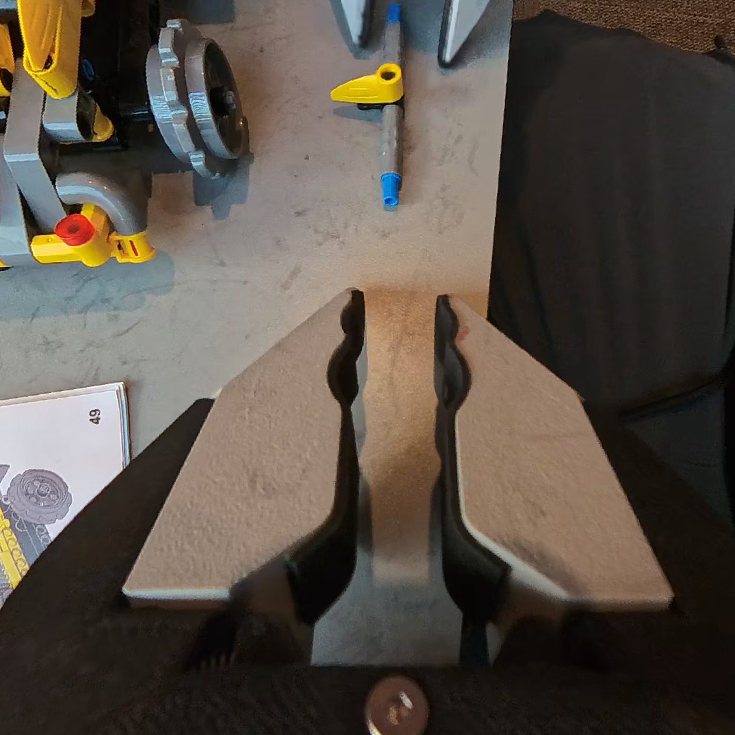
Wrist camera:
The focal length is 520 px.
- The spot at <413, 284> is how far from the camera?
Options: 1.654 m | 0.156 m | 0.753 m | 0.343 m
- 0.156 m
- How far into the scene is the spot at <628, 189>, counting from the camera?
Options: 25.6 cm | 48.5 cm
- 25.6 cm
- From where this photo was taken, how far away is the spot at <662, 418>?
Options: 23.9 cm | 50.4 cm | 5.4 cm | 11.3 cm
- 23.9 cm
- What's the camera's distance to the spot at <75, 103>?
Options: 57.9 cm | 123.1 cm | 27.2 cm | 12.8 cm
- 12.8 cm
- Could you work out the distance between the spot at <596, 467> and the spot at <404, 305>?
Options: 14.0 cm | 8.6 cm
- 8.6 cm
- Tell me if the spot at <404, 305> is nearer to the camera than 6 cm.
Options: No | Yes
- No
